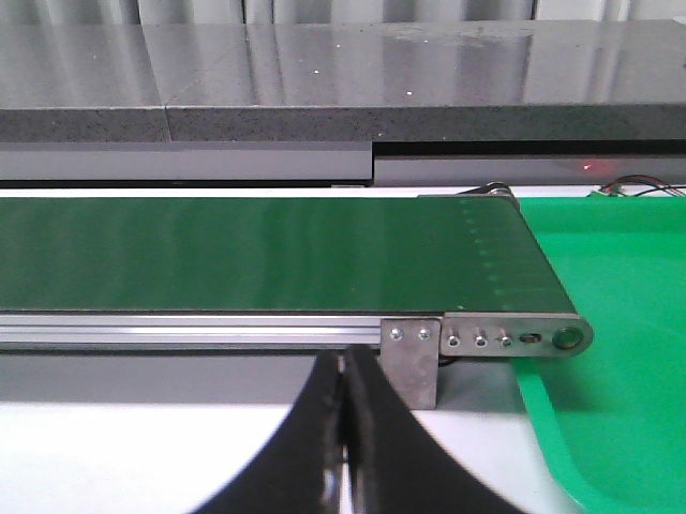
**If this photo were mirrored left to right, would the part of the green tray seen at (611, 320) end up on the left half?**
yes

**Would the green tray seen at (611, 320) be cut away before the middle if you cropped the photo bit by bit from its right side?**
yes

**If this image were a map with north pointing down, which of the belt seen at (258, 251) or the metal end bracket seen at (483, 339) would lie further north?**
the metal end bracket

**If a hand at the photo's centre reaches for the metal end bracket seen at (483, 339), does it go right or left?**
right

**Compared with the belt seen at (258, 251), which side edge of the frame is the metal end bracket seen at (483, 339) farther from, left or right?**
left

**If I draw an arrow from the gripper to the belt seen at (258, 251), does it point left or right?**
left

